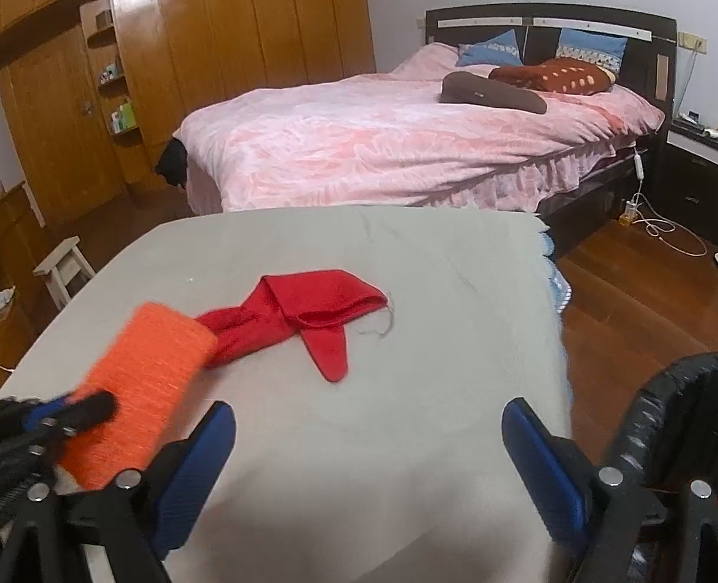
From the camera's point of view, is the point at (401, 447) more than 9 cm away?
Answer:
yes
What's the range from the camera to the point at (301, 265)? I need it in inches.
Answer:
approximately 14.1 in
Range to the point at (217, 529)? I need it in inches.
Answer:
approximately 6.3 in
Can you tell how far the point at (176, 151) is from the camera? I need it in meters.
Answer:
approximately 1.538 m
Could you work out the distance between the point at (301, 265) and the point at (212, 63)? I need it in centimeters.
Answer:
approximately 306.0 cm
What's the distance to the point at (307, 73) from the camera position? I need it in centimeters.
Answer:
approximately 294.9 cm
